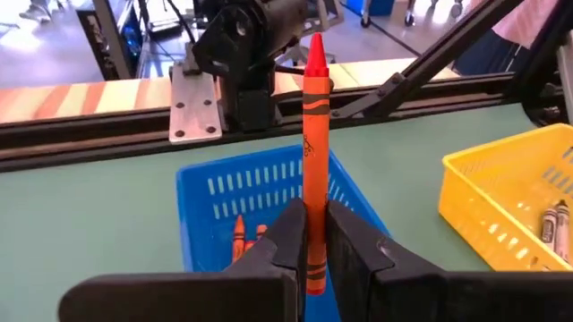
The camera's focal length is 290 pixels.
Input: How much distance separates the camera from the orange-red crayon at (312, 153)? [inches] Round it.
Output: Estimated at 4 in.
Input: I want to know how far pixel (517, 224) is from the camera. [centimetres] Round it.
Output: Pixel (517, 224) sits about 18 cm away.
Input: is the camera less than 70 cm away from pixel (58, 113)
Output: yes
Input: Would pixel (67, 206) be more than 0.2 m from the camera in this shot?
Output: yes
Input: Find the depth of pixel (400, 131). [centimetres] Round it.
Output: The camera is 34 cm from pixel (400, 131).
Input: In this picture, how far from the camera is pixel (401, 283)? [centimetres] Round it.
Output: Somewhere near 5 cm.
